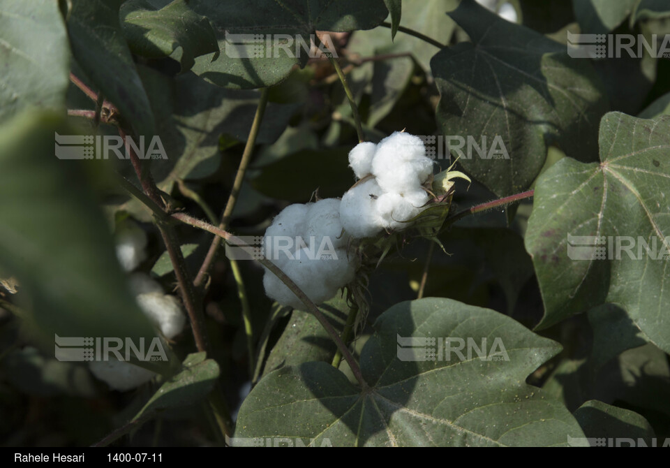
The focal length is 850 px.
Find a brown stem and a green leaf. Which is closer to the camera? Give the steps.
Brown stem: at (235, 188), depth ~ 43.6 cm
Green leaf: at (417, 388), depth ~ 36.2 cm
Depths: 36.2 < 43.6
Answer: green leaf
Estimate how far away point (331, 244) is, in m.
0.37
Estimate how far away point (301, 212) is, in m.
0.39
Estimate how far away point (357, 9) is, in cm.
41.3
